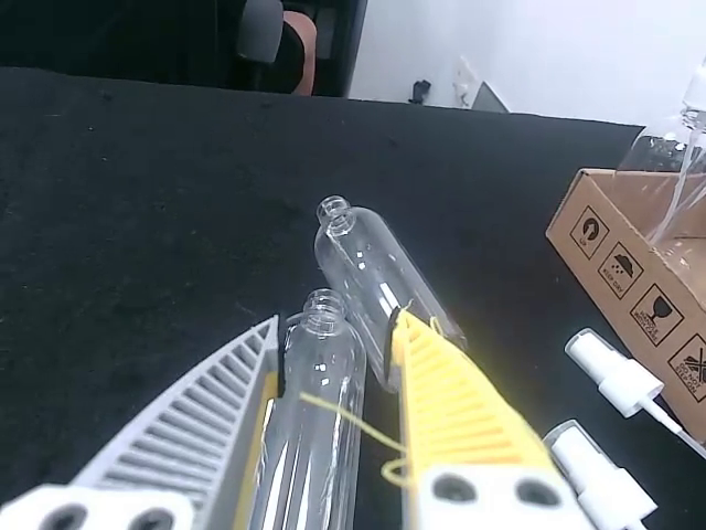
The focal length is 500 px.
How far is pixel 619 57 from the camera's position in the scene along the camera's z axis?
99.3 cm

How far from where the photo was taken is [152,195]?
0.979ft

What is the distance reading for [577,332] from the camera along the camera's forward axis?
277 millimetres

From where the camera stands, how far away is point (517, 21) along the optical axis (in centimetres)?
130.6

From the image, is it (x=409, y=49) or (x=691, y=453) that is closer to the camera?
(x=691, y=453)

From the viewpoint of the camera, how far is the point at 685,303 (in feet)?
0.774

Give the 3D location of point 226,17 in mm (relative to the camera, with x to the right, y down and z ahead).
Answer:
(-156, -336, 698)

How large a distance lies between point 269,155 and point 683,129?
0.816 feet

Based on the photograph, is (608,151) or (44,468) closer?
(44,468)

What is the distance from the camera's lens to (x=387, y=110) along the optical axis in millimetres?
425

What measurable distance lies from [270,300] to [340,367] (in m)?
0.055

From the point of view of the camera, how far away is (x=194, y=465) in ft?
0.280

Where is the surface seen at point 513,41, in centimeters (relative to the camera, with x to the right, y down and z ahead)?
(45.7, -57.4, 132.5)

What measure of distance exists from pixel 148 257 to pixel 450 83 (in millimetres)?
1590

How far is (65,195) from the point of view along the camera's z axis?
28.6 centimetres

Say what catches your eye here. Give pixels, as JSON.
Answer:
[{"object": "clear uncapped plastic bottle", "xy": [318, 420]}]

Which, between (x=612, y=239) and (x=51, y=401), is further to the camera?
(x=612, y=239)

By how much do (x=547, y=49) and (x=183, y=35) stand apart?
3.061 feet
